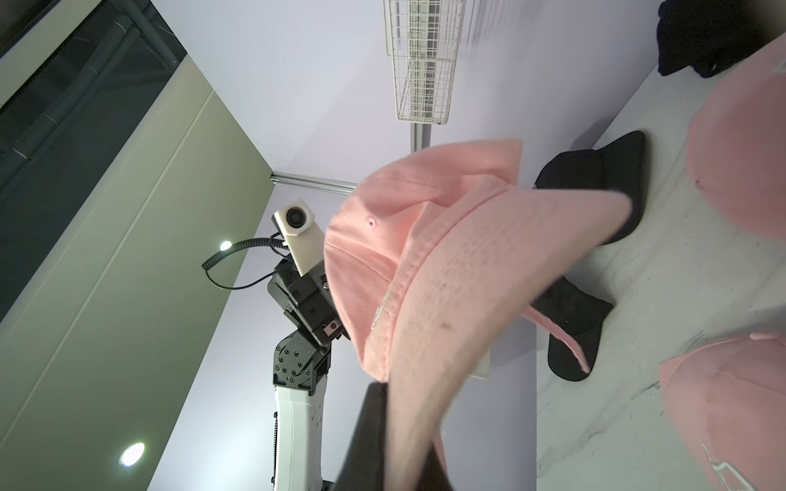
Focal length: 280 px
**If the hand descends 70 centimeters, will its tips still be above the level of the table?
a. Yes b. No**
b

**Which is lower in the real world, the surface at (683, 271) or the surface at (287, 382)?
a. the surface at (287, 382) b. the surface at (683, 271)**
b

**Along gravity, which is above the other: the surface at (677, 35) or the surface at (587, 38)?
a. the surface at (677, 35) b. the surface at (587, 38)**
b

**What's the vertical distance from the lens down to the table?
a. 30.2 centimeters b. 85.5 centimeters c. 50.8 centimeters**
a

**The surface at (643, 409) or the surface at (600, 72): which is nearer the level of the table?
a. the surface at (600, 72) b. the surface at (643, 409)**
b

